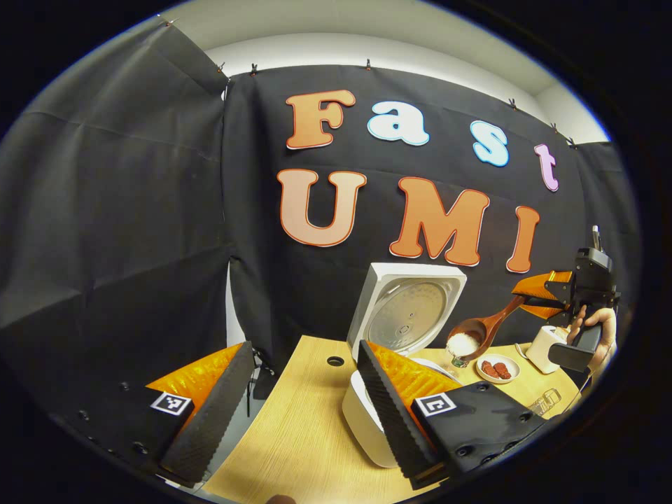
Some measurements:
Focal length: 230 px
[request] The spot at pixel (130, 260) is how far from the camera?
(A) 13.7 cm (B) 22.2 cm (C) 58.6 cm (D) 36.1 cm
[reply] D
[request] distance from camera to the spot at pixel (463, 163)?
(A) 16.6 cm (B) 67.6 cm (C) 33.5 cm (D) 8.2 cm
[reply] B
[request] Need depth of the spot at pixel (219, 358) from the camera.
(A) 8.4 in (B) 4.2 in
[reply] B
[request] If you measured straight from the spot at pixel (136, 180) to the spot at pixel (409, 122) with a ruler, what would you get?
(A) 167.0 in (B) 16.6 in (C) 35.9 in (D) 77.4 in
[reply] C
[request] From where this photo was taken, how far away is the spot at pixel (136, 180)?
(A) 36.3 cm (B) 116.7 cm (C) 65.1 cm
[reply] A
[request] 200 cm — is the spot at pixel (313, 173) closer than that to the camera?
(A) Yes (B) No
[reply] A
